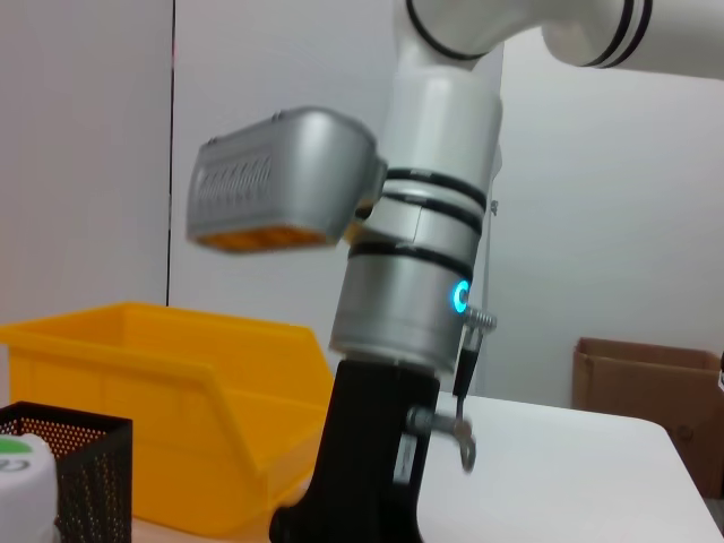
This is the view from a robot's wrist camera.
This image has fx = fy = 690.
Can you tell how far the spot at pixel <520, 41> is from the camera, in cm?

About 255.2 centimeters from the camera.

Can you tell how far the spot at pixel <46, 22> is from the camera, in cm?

About 64.0 centimeters from the camera.

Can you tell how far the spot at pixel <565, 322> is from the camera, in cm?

About 268.6 centimeters from the camera.

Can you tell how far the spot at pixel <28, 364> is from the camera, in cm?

About 48.4 centimeters from the camera.

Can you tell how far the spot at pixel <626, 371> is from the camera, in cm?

About 254.0 centimeters from the camera.

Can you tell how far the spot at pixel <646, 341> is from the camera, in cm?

About 263.4 centimeters from the camera.

